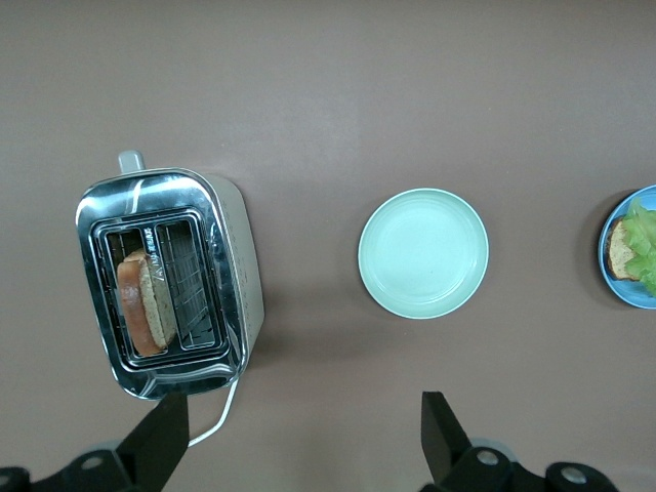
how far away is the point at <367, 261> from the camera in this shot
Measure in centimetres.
Approximately 60.2cm.
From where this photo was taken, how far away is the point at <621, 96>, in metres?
I'd estimate 0.600m.
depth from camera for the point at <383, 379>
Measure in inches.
25.3in.
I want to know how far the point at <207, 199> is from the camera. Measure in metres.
It's roughly 0.409m from the lens.
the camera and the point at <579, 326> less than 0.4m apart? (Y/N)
N.
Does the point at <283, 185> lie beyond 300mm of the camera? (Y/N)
Y.
